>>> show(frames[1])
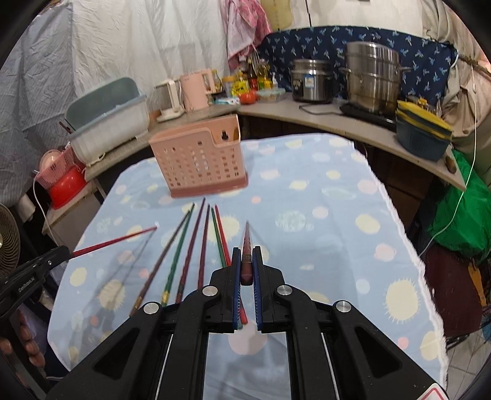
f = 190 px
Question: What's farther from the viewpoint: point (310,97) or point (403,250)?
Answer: point (310,97)

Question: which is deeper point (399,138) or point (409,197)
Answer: point (409,197)

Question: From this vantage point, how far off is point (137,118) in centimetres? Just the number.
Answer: 67.4

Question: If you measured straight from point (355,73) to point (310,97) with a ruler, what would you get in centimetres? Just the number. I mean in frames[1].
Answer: 35.6

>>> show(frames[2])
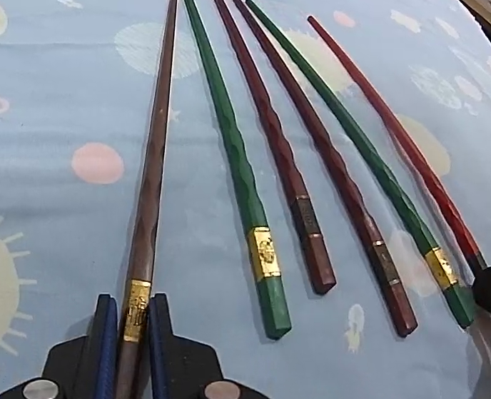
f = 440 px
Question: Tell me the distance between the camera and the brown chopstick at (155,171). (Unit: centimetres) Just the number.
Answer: 16.3

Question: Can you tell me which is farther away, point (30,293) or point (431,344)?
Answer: point (431,344)

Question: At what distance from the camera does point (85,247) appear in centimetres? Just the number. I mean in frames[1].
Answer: 34.1

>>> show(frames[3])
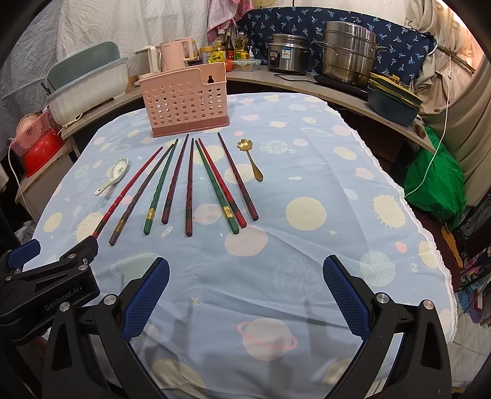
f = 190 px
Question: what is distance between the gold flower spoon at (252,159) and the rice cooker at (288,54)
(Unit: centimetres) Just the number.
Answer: 93.4

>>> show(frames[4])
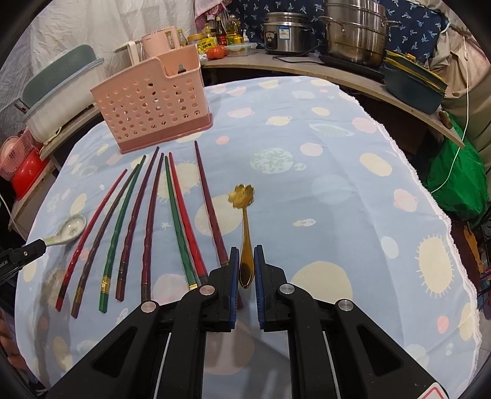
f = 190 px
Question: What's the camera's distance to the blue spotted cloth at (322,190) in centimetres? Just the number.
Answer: 18.8

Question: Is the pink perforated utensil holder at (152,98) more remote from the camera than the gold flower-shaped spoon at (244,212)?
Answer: Yes

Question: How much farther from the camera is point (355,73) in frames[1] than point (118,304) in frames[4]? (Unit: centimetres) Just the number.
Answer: 41.0

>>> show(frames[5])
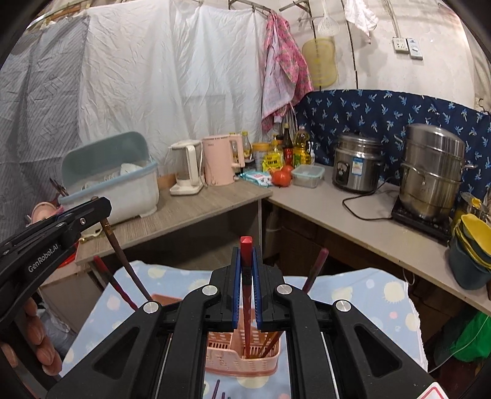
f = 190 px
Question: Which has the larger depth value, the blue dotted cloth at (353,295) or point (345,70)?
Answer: point (345,70)

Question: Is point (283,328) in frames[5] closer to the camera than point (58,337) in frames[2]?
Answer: Yes

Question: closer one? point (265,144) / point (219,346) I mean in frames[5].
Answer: point (219,346)

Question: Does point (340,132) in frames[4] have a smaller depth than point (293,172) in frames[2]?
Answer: No

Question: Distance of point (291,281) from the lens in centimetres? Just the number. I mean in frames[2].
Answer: 16.0

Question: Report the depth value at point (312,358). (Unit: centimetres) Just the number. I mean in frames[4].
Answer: 4.2

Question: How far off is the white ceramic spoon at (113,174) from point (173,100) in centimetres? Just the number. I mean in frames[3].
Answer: 19.6

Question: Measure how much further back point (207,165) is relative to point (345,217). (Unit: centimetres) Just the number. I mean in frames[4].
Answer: 7.4

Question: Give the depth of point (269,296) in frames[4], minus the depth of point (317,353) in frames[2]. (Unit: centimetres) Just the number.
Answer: -7.0

